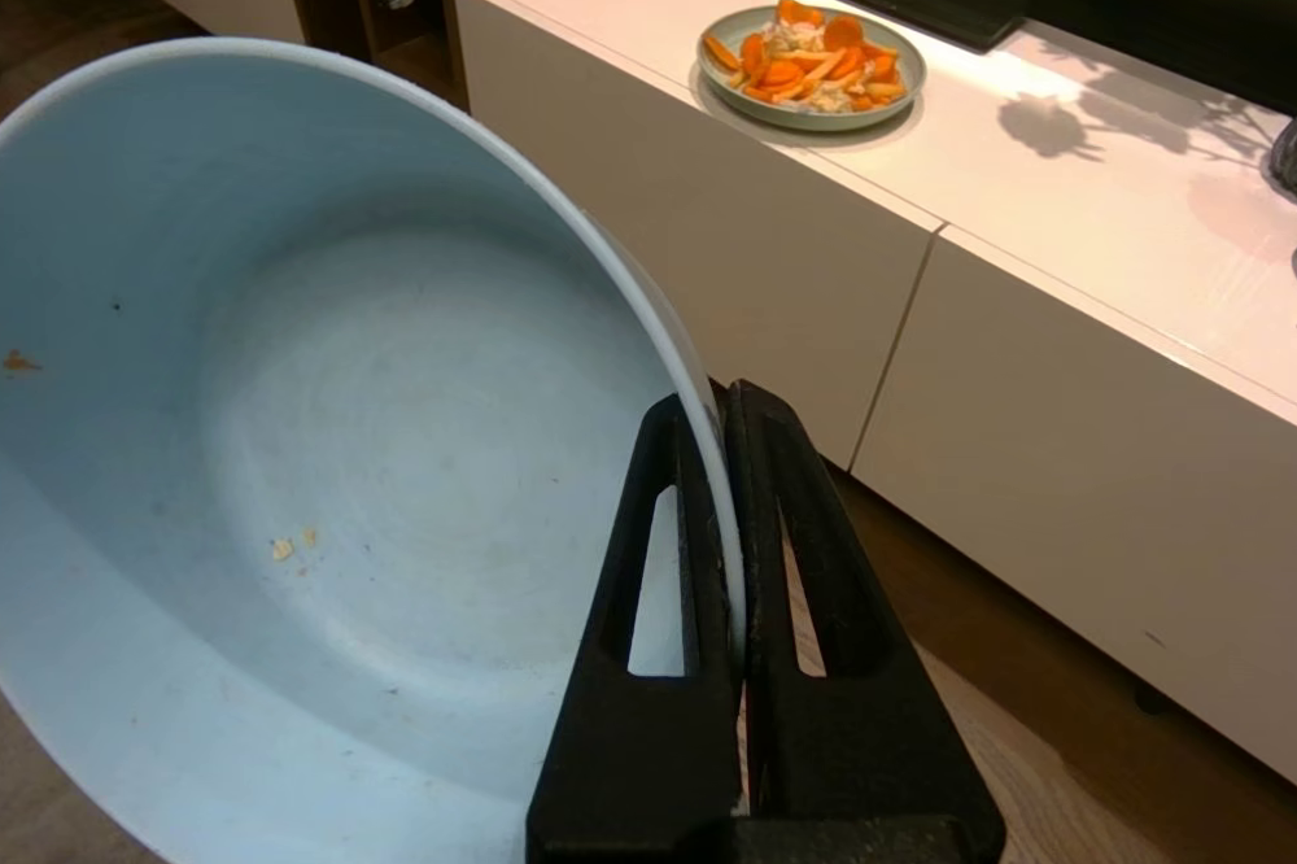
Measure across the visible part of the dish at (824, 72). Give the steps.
True size: about 19.3 cm
Opposite edges: (701, 40), (915, 96)
Size in pixels = sqrt((915 - 701)^2 + (96 - 40)^2) = 221 px
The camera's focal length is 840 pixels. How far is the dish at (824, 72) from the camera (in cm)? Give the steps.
Depth = focal length * true size / size in pixels = 840 * 19.3 / 221 = 73.4 cm
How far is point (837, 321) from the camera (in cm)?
74.3
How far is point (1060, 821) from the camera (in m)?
0.764
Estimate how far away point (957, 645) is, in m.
0.870
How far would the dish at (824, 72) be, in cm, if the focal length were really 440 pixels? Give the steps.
Depth = focal length * true size / size in pixels = 440 * 19.3 / 221 = 38.4 cm
